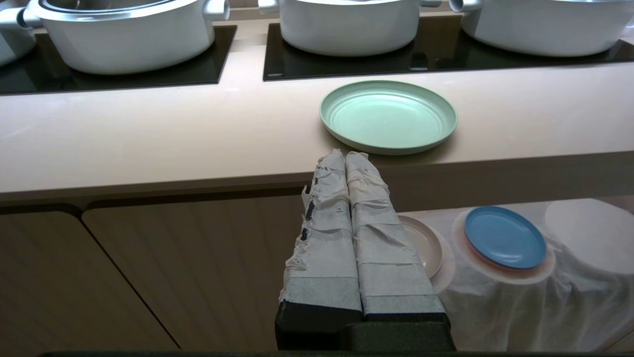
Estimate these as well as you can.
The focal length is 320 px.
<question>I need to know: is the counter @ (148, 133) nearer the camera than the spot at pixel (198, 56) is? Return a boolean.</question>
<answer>True</answer>
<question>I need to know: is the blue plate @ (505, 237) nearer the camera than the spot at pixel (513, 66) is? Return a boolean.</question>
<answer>False</answer>
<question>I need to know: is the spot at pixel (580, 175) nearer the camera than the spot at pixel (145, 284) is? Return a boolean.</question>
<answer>True</answer>
